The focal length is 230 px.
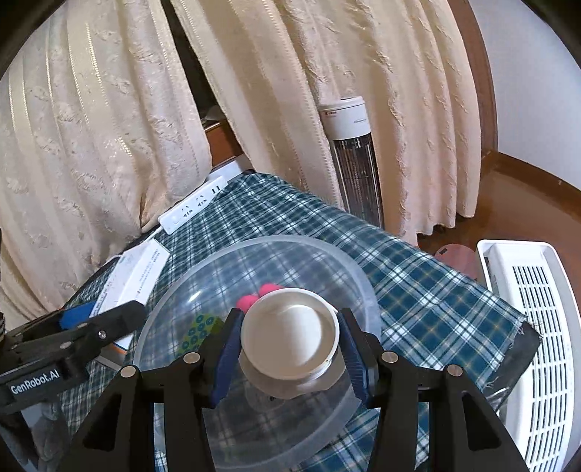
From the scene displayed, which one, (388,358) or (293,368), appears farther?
(293,368)

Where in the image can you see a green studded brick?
(201, 332)

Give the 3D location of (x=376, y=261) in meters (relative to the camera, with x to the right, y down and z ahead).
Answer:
(0.082, 0.023, 0.205)

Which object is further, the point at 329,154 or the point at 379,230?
the point at 329,154

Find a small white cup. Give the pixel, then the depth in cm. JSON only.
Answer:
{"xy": [289, 334], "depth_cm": 10.2}

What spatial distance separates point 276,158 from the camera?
601 millimetres

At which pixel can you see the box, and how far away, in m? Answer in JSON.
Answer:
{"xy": [138, 275], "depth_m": 0.133}

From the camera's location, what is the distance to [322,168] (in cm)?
54.2

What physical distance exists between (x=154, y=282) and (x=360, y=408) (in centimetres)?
16.6

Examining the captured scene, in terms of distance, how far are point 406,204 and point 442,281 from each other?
748 mm

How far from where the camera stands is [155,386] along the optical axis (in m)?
0.057

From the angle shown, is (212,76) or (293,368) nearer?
(293,368)

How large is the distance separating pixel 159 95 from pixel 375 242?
471mm

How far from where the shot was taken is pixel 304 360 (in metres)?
0.093

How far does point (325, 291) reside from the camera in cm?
20.3

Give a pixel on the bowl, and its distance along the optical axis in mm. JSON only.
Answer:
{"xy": [358, 282], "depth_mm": 158}

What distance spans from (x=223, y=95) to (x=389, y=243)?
52.1 cm

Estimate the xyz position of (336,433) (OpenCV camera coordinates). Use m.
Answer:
(0.023, 0.097, 0.080)

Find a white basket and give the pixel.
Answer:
[555,358]

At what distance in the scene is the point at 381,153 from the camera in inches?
29.39

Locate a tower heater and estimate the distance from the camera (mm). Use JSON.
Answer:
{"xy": [354, 156], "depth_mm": 571}

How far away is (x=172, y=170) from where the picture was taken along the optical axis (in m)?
0.414

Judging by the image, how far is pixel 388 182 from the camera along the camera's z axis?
0.798 m
